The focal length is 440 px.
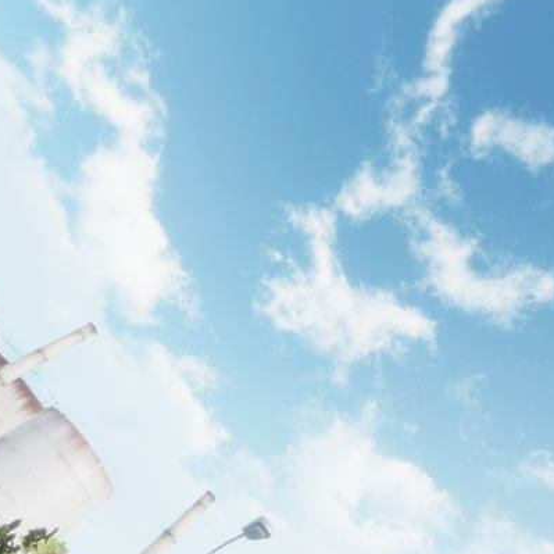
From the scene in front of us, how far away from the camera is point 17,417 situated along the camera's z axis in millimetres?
75911

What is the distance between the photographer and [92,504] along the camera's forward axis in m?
46.1

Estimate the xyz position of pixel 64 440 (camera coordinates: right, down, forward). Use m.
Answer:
(-22.74, 17.86, 45.26)

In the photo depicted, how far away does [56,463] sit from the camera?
143 feet

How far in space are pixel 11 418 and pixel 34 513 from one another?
41440mm

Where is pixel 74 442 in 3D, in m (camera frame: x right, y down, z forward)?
(-21.82, 18.10, 45.50)

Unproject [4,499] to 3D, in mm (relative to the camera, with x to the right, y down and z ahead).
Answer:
(-26232, 21663, 40084)

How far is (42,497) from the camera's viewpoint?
41805 mm

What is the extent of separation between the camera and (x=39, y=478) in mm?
42314

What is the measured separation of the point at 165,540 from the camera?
152 feet

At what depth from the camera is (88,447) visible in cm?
4584

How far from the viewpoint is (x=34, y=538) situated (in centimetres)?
2025

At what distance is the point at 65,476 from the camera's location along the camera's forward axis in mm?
43645
